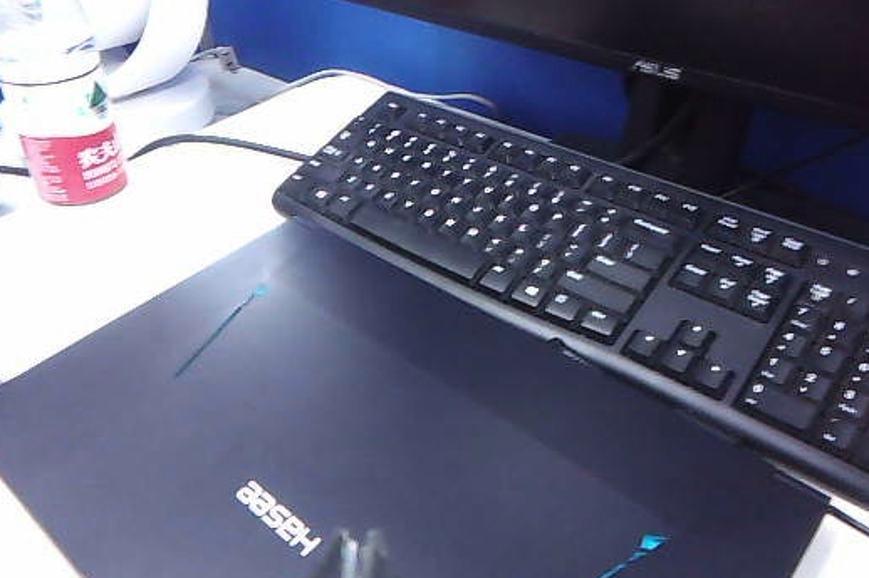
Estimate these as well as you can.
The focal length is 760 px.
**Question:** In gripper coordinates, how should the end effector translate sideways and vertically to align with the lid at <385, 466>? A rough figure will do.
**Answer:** 1 inch left, 7 inches down.

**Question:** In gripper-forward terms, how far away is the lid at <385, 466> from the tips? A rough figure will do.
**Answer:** Approximately 7 inches.

